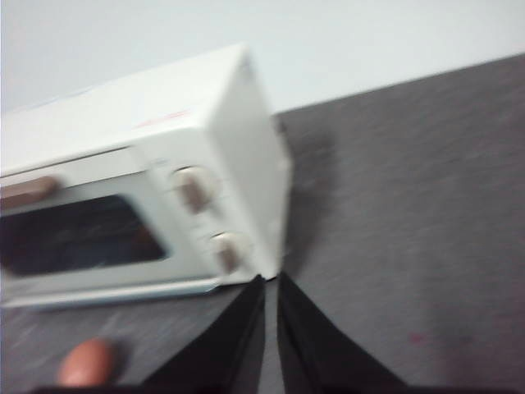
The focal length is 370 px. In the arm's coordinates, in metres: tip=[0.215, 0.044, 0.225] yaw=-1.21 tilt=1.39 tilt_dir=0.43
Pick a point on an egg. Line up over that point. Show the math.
Egg: pixel (86, 363)
Going straight down, the gripper lands: below the image
Gap right in the image ≈ -0.240 m
Gap up in the image ≈ 0.123 m
Image right, in the arm's axes = (cos(yaw), sin(yaw)) = (cos(-1.21), sin(-1.21)) = (0.353, -0.936)
Image up, in the arm's axes = (-sin(yaw), cos(yaw)) = (0.936, 0.353)
Move = gap right * image right + gap up * image up = -0.240 * (0.353, -0.936) + 0.123 * (0.936, 0.353) = (0.030, 0.268) m
New position = tip + move = (0.215, 0.044) + (0.030, 0.268) = (0.245, 0.312) m
Distance to move = sqrt(0.030^2 + 0.268^2) = 0.270 m
Lined up already (within 0.02 m)? 0.270 >= 0.02, so no
